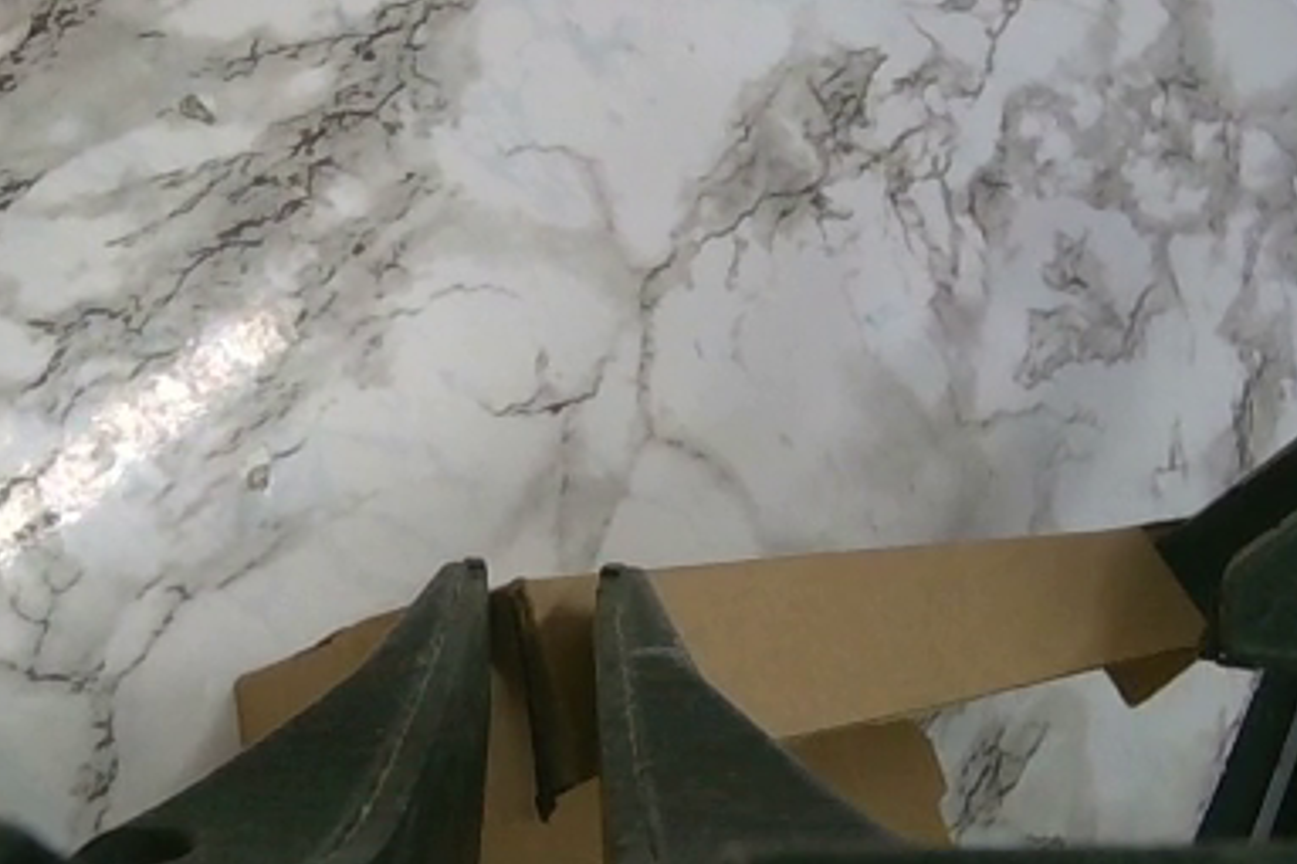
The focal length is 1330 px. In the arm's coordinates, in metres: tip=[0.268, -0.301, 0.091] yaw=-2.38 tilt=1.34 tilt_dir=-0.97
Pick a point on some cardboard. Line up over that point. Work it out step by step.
Cardboard: pixel (834, 645)
Spot straight below the gripper: (537, 602)
Error right in the image: about 0.042 m
Error up in the image: about 0.000 m
Image right, in the arm's axes = (cos(yaw), sin(yaw)) = (cos(-2.38), sin(-2.38)) = (-0.724, -0.690)
Image up, in the arm's axes = (-sin(yaw), cos(yaw)) = (0.690, -0.724)
Move = error right * image right + error up * image up = 0.042 * (-0.724, -0.690) + 0.000 * (0.690, -0.724) = (-0.030, -0.029) m
Goal = tip + move = (0.268, -0.301) + (-0.030, -0.029) = (0.238, -0.330) m
Length of the move = sqrt((-0.030)^2 + (-0.029)^2) = 0.042 m
Lined up already (within 0.02 m)? 0.042 >= 0.02, so no
